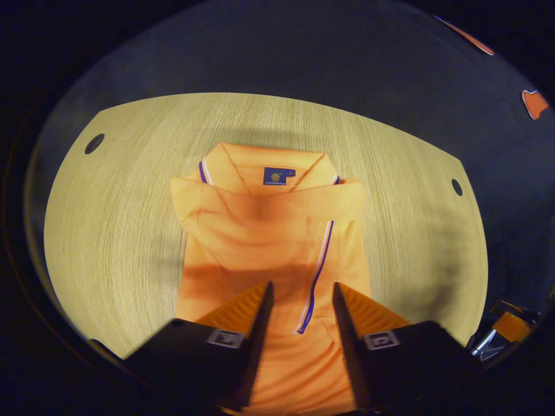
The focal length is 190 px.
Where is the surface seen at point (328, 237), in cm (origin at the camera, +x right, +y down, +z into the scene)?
(5.4, 3.6, 19.0)

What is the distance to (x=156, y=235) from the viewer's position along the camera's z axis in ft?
0.588

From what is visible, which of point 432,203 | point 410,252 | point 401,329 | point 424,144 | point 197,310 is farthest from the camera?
point 424,144

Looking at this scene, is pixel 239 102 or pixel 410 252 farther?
pixel 239 102

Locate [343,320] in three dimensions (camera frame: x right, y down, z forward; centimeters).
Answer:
(3.9, 8.3, 9.3)

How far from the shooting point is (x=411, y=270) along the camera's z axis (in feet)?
0.646

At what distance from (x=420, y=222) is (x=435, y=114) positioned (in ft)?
0.979

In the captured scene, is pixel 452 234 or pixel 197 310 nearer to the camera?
pixel 197 310

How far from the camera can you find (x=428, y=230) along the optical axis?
0.227 metres

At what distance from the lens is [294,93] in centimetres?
29.8

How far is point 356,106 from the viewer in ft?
1.006

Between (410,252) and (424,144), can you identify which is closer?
(410,252)

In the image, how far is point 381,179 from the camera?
0.844 ft

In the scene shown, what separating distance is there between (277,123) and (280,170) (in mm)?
112

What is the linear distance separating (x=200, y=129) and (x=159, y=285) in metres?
0.253

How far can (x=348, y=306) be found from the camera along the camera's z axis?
10.1cm

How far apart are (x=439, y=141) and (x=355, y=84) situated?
325 millimetres

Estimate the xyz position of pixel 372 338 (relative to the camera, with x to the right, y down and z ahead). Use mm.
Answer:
(41, 70, 57)

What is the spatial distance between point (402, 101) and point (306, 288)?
413 millimetres

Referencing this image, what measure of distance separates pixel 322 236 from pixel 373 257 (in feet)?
0.266

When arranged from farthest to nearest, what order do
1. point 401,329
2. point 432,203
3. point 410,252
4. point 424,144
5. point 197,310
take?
point 424,144
point 432,203
point 410,252
point 197,310
point 401,329

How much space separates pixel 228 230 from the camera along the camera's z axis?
0.182 m

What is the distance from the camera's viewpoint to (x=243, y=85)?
27.8 cm
